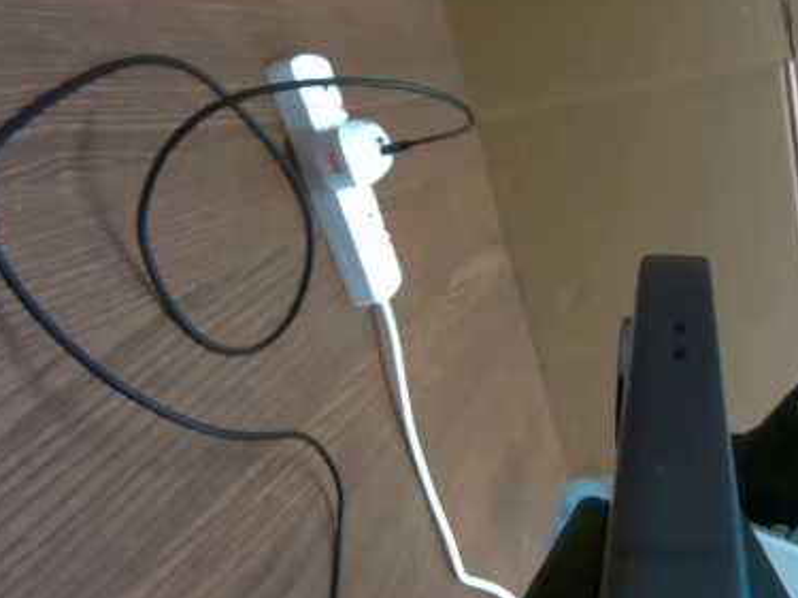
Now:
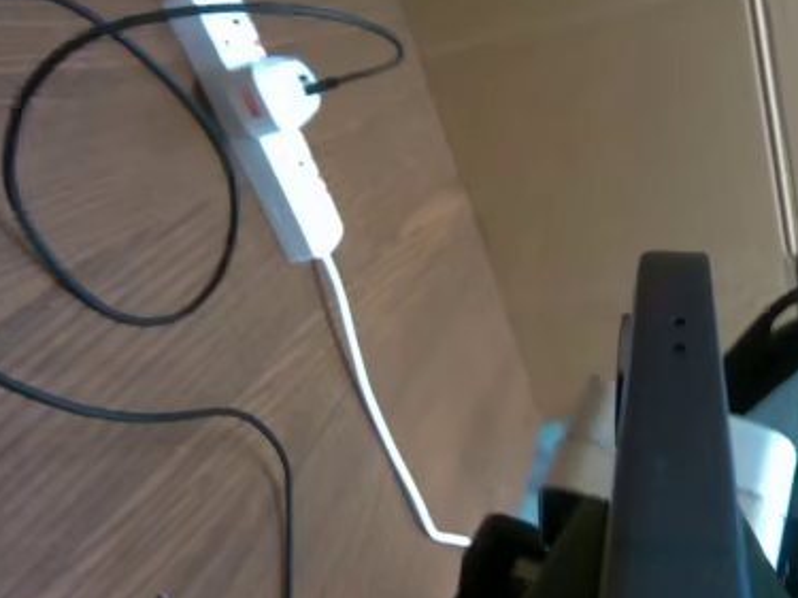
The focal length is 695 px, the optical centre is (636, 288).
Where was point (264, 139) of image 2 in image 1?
[341, 193]
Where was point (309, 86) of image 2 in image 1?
[384, 147]
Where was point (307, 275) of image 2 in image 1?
[366, 318]
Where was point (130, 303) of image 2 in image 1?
[220, 333]
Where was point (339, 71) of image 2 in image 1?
[413, 135]
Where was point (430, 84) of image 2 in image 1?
[484, 147]
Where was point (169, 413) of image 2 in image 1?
[243, 436]
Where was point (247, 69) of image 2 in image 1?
[334, 131]
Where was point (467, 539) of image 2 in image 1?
[491, 585]
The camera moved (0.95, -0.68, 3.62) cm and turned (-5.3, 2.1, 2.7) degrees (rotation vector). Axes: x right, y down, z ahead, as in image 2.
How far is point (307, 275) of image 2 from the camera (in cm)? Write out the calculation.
Same point in image 1: (366, 318)
Lens distortion: small
Without the rotation = (366, 318) rotated by (5.3, -2.1, -2.7) degrees = (337, 267)
Parallax in x = 337 - 307 = 30 px
Pixels from centre = 337 - 636 = -299 px
Depth = (focal length × move right - pixels from centre × move ahead) / parallax = (695 × 0.95 - (-299) × 3.62) / 30 = (660.25 - (-1082.38)) / 30 = 1742.63 / 30 = 58.1 cm
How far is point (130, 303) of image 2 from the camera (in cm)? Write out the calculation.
Same point in image 1: (220, 333)
Lens distortion: small
Without the rotation = (220, 333) rotated by (5.3, -2.1, -2.7) degrees = (187, 289)
Parallax in x = 187 - 130 = 57 px
Pixels from centre = 187 - 636 = -449 px
Depth = (focal length × move right - pixels from centre × move ahead) / parallax = (695 × 0.95 - (-449) × 3.62) / 57 = (660.25 - (-1625.38)) / 57 = 2285.63 / 57 = 40.1 cm
